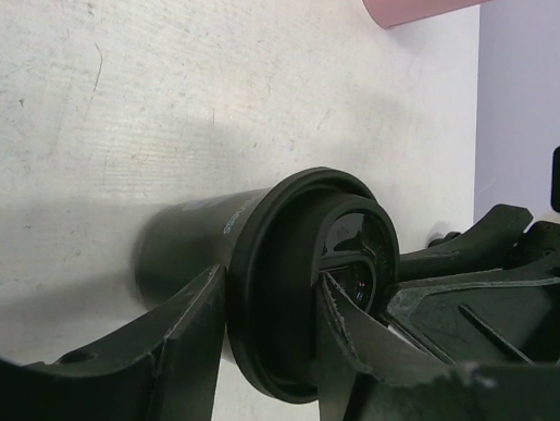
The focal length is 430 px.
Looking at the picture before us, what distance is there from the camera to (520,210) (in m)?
0.237

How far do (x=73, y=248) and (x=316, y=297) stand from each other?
0.117 m

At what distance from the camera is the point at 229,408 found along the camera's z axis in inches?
9.96

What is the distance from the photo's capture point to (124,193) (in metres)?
0.200

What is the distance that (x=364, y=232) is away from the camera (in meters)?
0.166

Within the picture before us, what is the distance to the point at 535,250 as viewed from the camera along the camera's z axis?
0.737 feet

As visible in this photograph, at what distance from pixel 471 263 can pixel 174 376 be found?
184 mm

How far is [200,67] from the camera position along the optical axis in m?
0.233

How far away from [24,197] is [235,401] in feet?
0.549

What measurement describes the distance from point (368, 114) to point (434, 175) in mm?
153

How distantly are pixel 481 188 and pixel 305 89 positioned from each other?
0.491m

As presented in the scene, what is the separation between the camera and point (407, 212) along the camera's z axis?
42.8 centimetres

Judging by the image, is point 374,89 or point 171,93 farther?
point 374,89

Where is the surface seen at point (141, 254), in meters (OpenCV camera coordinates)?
(-0.067, 0.021, 0.207)

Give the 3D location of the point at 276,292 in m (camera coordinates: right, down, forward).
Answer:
(-0.001, 0.026, 0.136)

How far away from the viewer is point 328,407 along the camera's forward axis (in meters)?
0.091

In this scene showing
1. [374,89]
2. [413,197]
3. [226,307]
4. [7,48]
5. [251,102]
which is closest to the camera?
[226,307]

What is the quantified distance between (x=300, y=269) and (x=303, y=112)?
189 mm

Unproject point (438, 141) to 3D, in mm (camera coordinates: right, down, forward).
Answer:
(178, -76, 481)

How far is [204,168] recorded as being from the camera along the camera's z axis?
236 mm

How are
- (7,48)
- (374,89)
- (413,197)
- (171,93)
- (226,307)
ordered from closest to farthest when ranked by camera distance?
(226,307) → (7,48) → (171,93) → (374,89) → (413,197)

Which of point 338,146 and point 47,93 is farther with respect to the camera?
point 338,146
